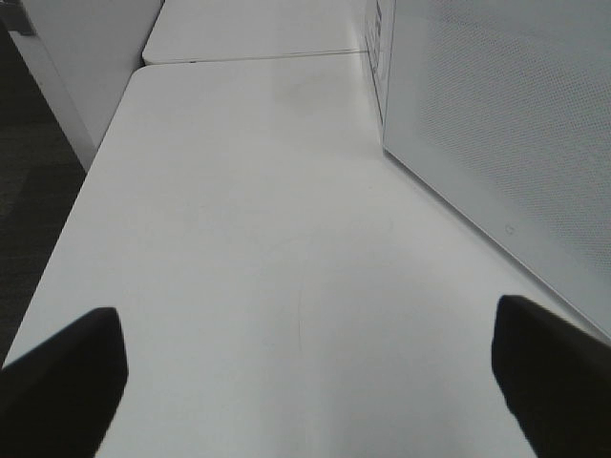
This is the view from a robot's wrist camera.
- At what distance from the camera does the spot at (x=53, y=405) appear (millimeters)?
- Close to 90 millimeters.
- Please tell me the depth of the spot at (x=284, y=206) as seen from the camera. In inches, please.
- Close to 20.2 inches.
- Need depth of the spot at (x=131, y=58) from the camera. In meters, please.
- Looks like 0.737 meters.
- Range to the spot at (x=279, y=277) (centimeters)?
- 44.8 centimeters.
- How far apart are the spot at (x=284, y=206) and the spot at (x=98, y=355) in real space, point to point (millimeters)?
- Close to 408 millimeters.
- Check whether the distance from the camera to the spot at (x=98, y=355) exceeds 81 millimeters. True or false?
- true
